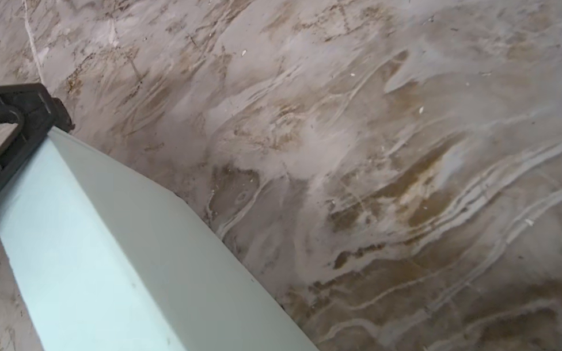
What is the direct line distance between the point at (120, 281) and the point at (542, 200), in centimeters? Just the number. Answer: 16
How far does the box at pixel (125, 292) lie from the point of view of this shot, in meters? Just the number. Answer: 0.10
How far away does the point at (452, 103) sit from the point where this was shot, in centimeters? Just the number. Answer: 19
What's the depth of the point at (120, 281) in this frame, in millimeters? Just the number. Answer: 105
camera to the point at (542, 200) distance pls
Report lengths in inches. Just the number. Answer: 7
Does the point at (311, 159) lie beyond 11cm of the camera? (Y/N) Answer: Y
